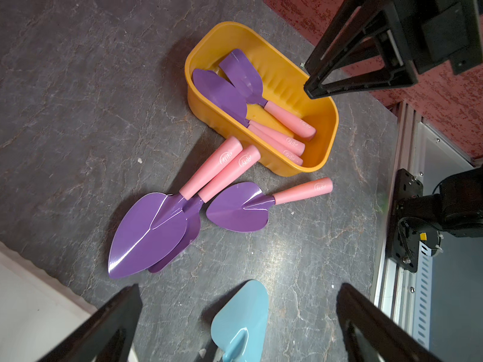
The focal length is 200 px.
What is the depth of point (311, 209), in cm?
35.7
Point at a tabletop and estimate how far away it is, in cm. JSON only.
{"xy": [43, 109], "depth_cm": 25.9}
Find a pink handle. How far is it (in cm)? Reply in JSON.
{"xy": [209, 166], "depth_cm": 27.1}
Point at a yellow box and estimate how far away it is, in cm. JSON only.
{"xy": [197, 106], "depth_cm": 29.2}
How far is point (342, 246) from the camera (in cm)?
35.8
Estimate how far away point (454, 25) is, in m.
0.114
